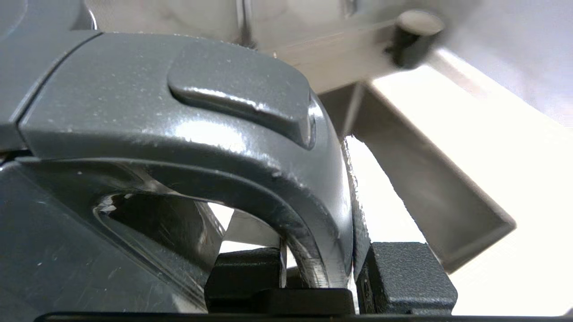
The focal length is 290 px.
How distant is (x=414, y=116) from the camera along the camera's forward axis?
0.584 m

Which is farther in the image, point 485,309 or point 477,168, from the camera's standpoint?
point 477,168

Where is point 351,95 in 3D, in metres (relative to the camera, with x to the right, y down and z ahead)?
(0.146, -0.156, 0.656)

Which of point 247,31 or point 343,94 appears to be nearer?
point 247,31

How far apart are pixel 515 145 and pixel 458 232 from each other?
0.215 meters

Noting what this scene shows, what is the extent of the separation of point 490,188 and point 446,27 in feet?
1.161

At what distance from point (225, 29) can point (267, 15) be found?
0.085 metres

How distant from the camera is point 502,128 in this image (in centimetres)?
57.4

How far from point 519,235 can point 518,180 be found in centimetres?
11.2

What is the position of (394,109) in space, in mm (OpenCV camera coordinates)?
(222, -114, 599)

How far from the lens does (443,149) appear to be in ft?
1.752

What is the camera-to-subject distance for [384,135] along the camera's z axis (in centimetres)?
64.3

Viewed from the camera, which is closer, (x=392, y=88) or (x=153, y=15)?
(x=153, y=15)

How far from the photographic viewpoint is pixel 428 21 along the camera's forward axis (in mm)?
619

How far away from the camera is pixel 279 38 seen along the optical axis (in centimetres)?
59.0

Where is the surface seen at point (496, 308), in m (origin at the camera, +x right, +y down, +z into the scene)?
(0.270, 0.184, 0.371)

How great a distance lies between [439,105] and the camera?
609 millimetres

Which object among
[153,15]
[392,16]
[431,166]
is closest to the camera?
[153,15]

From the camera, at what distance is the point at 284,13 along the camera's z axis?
55.2cm

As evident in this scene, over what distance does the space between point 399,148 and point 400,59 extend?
0.655 feet

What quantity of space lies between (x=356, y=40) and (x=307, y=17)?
0.156m

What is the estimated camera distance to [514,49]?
521 millimetres

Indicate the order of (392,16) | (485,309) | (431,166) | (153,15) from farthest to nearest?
(392,16) > (431,166) > (153,15) > (485,309)
